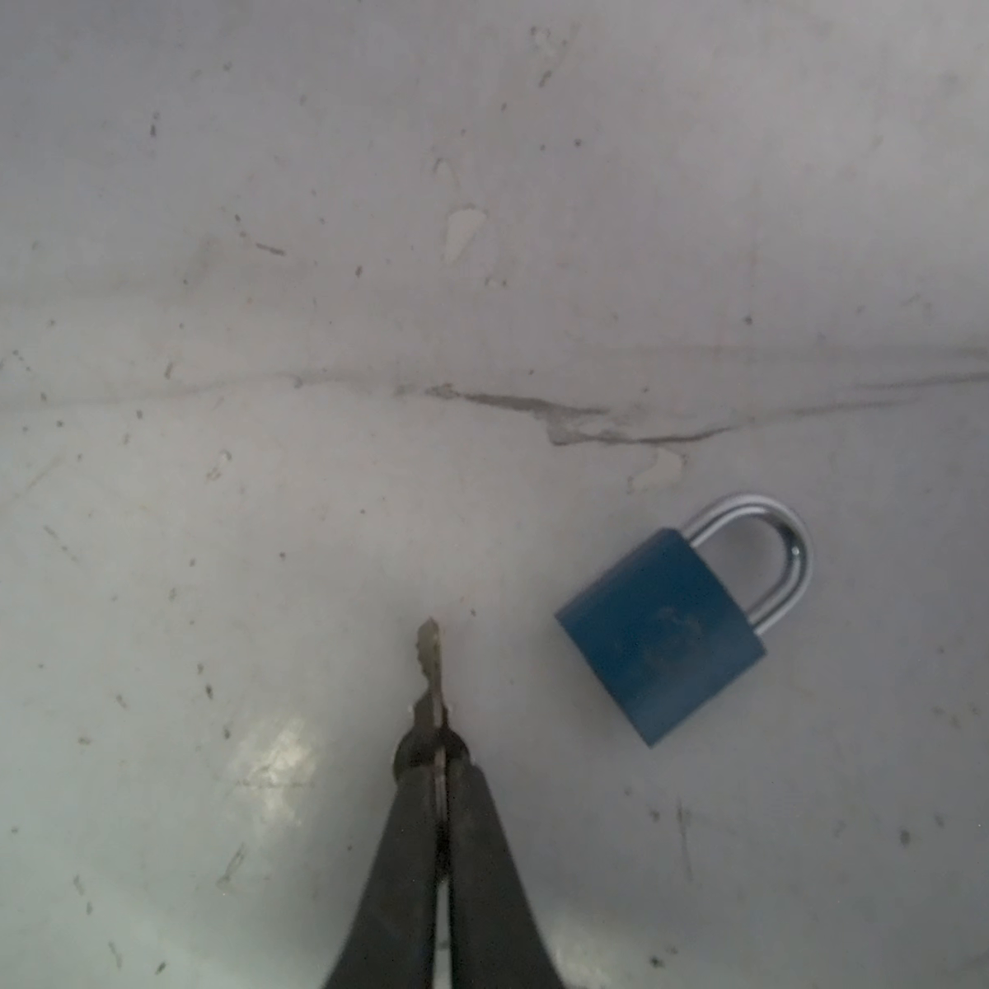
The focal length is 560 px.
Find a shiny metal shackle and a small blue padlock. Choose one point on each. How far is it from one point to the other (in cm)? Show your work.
Shiny metal shackle: at (740, 506), depth ≈ 10.0 cm
Small blue padlock: at (658, 626), depth ≈ 9.0 cm
Offset in the image plane ≈ 2.6 cm
Depth offset = 10.0 - 9.0 = 1.0 cm
Distance = sqrt(offset in the image plane^2 + depth offset^2) = sqrt(2.6^2 + 1.0^2) = 2.8 cm
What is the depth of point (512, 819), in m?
0.099
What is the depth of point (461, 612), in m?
0.102
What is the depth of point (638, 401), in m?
0.102
